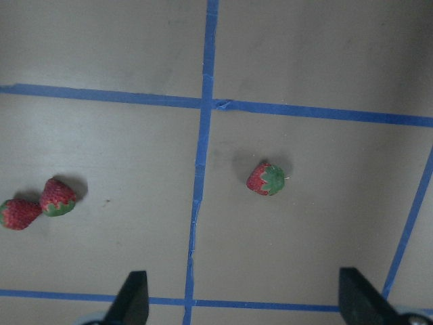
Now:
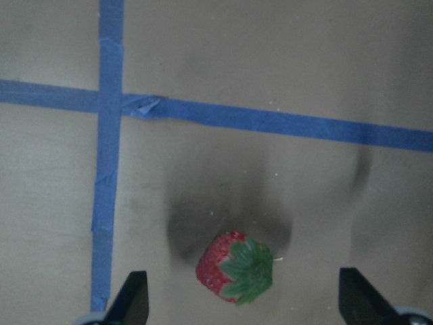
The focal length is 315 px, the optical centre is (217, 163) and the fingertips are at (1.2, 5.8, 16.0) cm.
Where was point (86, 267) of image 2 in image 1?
[191, 184]
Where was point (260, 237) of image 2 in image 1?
[278, 166]
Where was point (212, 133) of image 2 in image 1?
[255, 116]
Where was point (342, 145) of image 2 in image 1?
[318, 119]
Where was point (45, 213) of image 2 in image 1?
[173, 157]
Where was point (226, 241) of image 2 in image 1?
[262, 167]
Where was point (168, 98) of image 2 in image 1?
[234, 100]
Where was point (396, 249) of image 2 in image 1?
[345, 171]
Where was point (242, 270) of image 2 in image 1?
[270, 178]
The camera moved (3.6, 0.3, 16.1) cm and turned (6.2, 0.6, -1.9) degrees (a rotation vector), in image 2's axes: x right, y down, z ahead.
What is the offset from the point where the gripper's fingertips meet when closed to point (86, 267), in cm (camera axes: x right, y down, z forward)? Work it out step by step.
Match in image 1: (191, 184)
Lens distortion: small
Without the rotation = (191, 184) rotated by (-6.2, -0.6, 1.9) degrees = (186, 218)
Parallax in x = 186 - 86 = 100 px
Pixels from centre = 186 - 217 = -31 px
Depth = (focal length * move right - pixels from centre * move ahead) / parallax = (315 * 3.6 - (-31) * 16.1) / 100 = (1134 - (-499.1)) / 100 = 1633.1 / 100 = 16.3 cm
Right of the camera = (x - centre x) * depth / focal length = (86 - 217) * 16.3 / 315 = -6.8 cm
Down from the camera = (y - centre y) * depth / focal length = (267 - 163) * 16.3 / 315 = 5.4 cm
From the fingertips = (right, down, depth) - fingertips = (-6.8, 5.4, 16.3) - (1.2, 5.8, 16.0) = (-8.0, -0.4, 0.3) cm
Is that point where the fingertips would close? no
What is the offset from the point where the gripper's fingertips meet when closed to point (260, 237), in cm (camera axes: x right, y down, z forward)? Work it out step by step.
Match in image 1: (278, 166)
Lens distortion: small
Without the rotation = (278, 166) rotated by (-6.2, -0.6, 1.9) degrees = (274, 202)
Parallax in y = 202 - 237 = -35 px
Pixels from centre = 202 - 163 = 39 px
Depth = (focal length * move down - pixels from centre * move ahead) / parallax = (315 * 0.3 - 39 * 16.1) / (-35) = (94.5 - 627.9) / (-35) = -533.4 / (-35) = 15.2 cm
Right of the camera = (x - centre x) * depth / focal length = (260 - 217) * 15.2 / 315 = 2.1 cm
Down from the camera = (y - centre y) * depth / focal length = (237 - 163) * 15.2 / 315 = 3.6 cm
From the fingertips = (right, down, depth) - fingertips = (2.1, 3.6, 15.2) - (1.2, 5.8, 16.0) = (0.9, -2.2, -0.8) cm
Is that point where the fingertips would close? no
